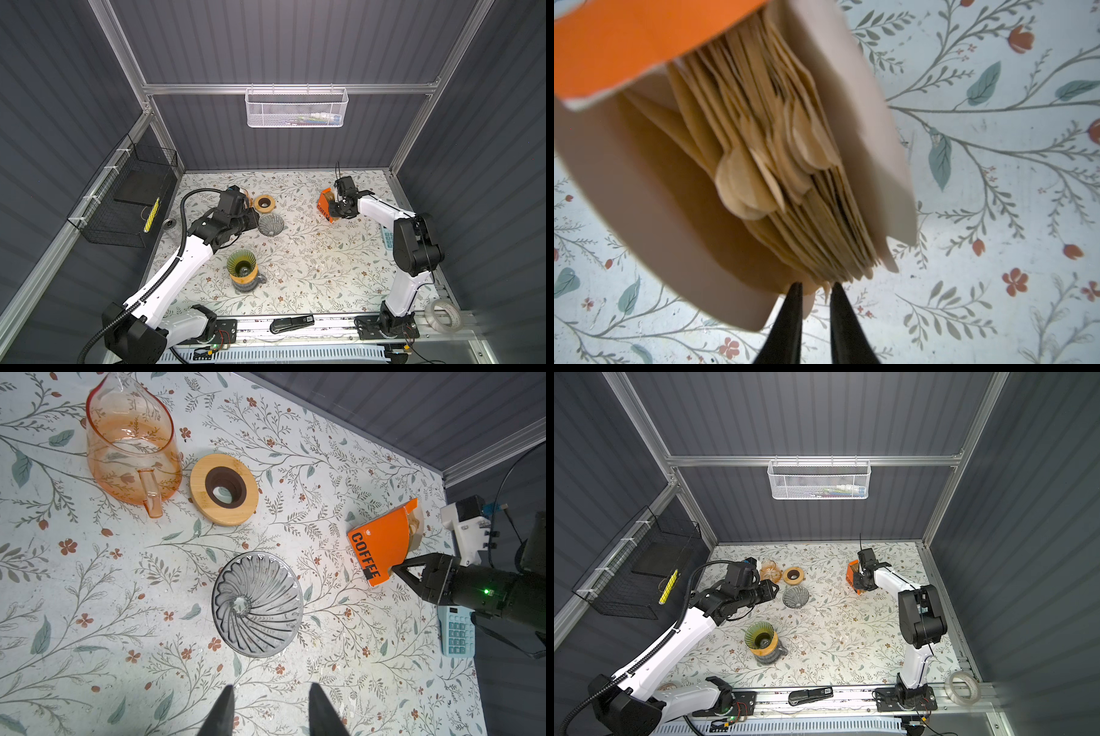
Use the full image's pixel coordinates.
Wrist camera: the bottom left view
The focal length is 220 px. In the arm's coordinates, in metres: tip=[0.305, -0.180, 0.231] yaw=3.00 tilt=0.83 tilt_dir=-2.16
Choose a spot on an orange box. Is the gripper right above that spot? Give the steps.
Orange box: at (382, 544)
Spot straight below the gripper: (194, 656)
Error right in the image ~ 0.294 m
Error up in the image ~ 0.168 m
Image right, in the arm's axes = (cos(yaw), sin(yaw)) = (cos(3.00), sin(3.00)) = (-0.990, 0.141)
Image up, in the arm's axes = (-sin(yaw), cos(yaw)) = (-0.141, -0.990)
Move = error right * image right + error up * image up = 0.294 * (-0.990, 0.141) + 0.168 * (-0.141, -0.990) = (-0.315, -0.125) m
New position = tip + move = (0.305, -0.180) + (-0.315, -0.125) = (-0.010, -0.305) m
Length of the move = sqrt((-0.315)**2 + (-0.125)**2) = 0.339 m
Lined up (within 0.02 m)? 0.339 >= 0.02, so no
